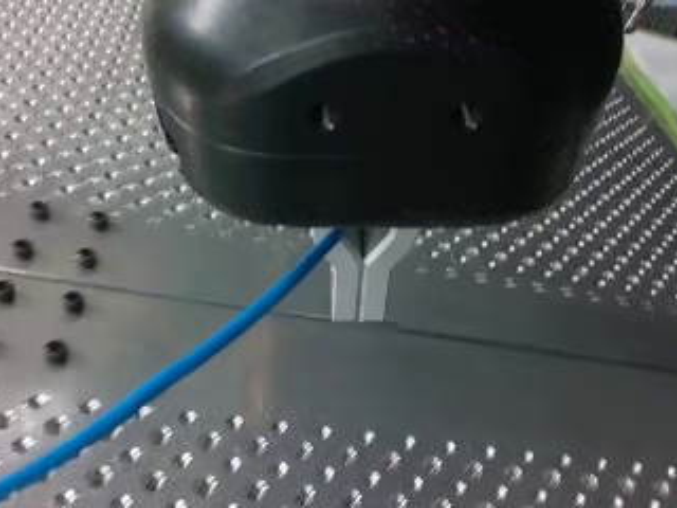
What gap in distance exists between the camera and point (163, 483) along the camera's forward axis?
0.244 m

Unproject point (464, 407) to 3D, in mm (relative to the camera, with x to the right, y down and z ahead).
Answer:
(62, 76, 317)

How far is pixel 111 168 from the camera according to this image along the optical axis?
1.243 feet

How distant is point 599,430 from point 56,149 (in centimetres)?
33.9

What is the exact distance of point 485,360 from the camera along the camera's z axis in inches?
13.66

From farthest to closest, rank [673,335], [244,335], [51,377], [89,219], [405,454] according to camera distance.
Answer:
[673,335]
[89,219]
[244,335]
[405,454]
[51,377]

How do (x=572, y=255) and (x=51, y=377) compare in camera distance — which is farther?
(x=572, y=255)

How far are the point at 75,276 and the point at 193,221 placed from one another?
7.8 cm

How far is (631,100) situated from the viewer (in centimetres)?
72.2

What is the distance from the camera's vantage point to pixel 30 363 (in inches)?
10.47

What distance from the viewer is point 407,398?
31.1 centimetres

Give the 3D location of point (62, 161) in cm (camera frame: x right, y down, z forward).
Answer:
(-16.0, -5.3, 36.9)

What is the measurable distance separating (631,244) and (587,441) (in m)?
0.211

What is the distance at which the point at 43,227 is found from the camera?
32.7 cm

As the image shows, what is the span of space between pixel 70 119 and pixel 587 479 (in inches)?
14.06

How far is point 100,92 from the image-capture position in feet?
1.433

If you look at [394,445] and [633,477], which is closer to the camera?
[394,445]

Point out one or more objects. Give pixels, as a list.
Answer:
- blue cable [174,373]
